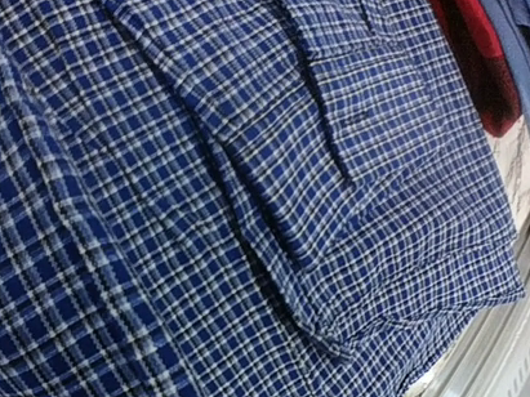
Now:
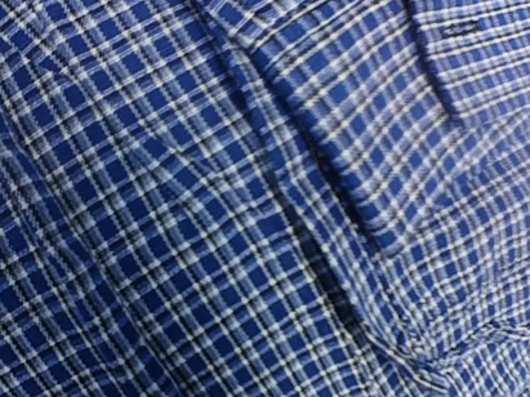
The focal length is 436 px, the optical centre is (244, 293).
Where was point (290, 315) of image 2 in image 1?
[245, 313]
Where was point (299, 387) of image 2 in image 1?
[252, 363]
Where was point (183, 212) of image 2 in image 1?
[180, 246]
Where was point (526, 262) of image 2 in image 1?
[402, 273]
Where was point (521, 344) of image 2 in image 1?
[405, 332]
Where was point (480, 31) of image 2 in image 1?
[369, 118]
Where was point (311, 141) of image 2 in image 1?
[259, 201]
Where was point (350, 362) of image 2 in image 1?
[284, 344]
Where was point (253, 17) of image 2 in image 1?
[228, 122]
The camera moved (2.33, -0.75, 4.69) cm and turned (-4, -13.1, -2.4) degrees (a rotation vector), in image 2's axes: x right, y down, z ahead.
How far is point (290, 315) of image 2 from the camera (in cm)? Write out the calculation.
In image 1: (245, 313)
Lens distortion: small
With the camera's turn undone = (245, 313) rotated by (4, 13.1, 2.4) degrees = (346, 285)
Parallax in x = 346 − 290 = 56 px
Pixels from centre = 346 − 244 = 102 px
Depth = (focal length × move right − pixels from centre × move ahead) ÷ parallax = (436 × 2.33 − 102 × 4.69) ÷ 56 = (1015.88 − 478.38) ÷ 56 = 537.5 ÷ 56 = 9.6 cm
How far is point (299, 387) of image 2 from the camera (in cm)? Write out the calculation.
In image 1: (252, 363)
Lens distortion: small
With the camera's turn undone = (252, 363) rotated by (4, 13.1, 2.4) degrees = (351, 336)
Parallax in x = 351 − 299 = 52 px
Pixels from centre = 351 − 244 = 107 px
Depth = (focal length × move right − pixels from centre × move ahead) ÷ parallax = (436 × 2.33 − 107 × 4.69) ÷ 52 = (1015.88 − 501.83) ÷ 52 = 514.05 ÷ 52 = 9.9 cm
